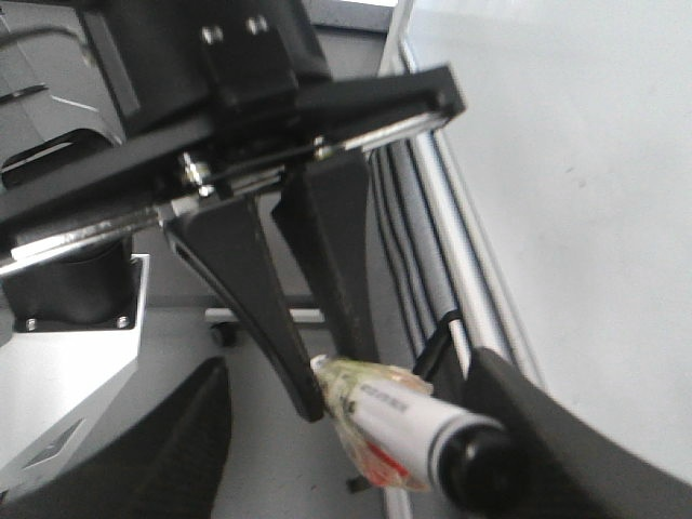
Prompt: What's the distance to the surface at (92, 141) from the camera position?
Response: 0.379 m, roughly.

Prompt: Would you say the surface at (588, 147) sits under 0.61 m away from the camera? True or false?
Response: True

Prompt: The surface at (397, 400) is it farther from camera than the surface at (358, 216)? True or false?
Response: False

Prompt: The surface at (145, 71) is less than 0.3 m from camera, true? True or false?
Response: True

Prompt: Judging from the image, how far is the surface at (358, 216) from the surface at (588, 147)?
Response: Straight line: 0.259 m.

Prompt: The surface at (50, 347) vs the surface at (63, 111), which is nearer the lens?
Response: That would be the surface at (63, 111).

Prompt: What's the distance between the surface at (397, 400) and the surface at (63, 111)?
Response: ~0.352 m

